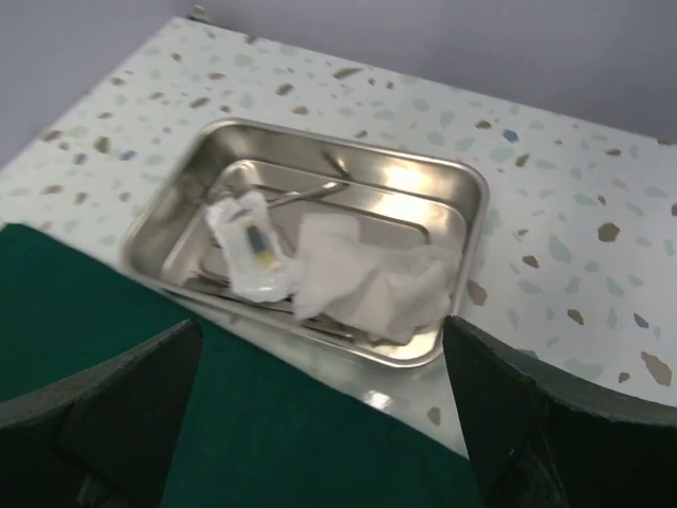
<question>The spot at (307, 47) — depth? Round it. Reply in plain English.</question>
<answer>Estimated at 49 centimetres.</answer>
<question>The spot at (58, 422) — depth? Round it. Reply in plain English.</question>
<answer>Estimated at 7 centimetres.</answer>
<question>The spot at (422, 469) — depth? Round it. Reply in plain English.</question>
<answer>Estimated at 24 centimetres.</answer>
<question>The spot at (518, 191) — depth? Round it. Reply in plain English.</question>
<answer>Estimated at 34 centimetres.</answer>
<question>The spot at (58, 402) — depth? Round it. Reply in plain English.</question>
<answer>Estimated at 8 centimetres.</answer>
